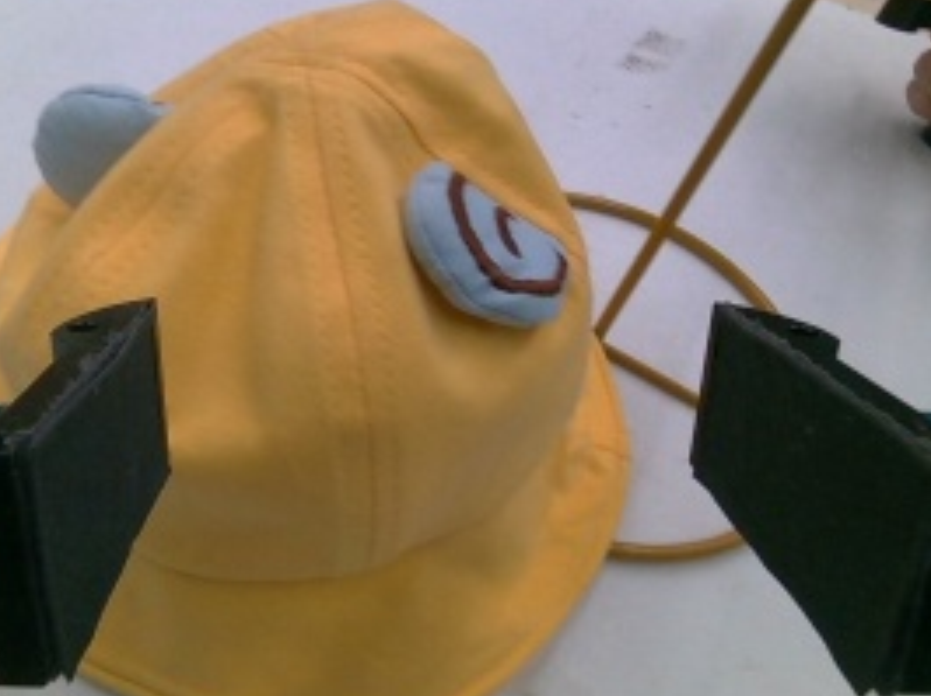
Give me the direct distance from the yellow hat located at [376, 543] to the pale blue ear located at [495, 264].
2.6 in.
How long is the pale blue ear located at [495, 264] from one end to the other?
1.6 in.
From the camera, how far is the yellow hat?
6.6 in.
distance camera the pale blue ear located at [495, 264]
6.3 in.
